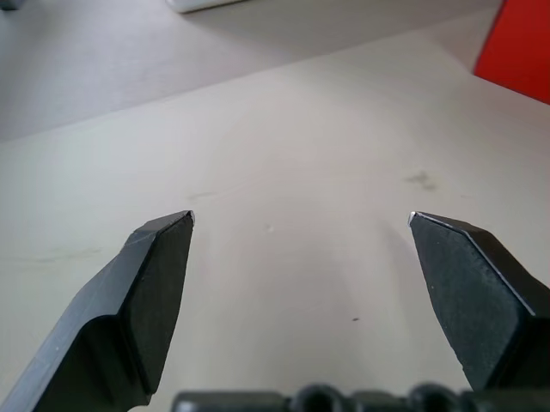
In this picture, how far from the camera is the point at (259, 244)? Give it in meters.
around 0.119 m
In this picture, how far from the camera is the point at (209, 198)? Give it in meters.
around 0.133 m
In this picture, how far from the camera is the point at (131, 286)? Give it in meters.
around 0.063 m
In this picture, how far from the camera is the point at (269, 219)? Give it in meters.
around 0.126 m
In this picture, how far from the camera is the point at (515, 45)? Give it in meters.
around 0.159 m
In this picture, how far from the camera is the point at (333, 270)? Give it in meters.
around 0.113 m
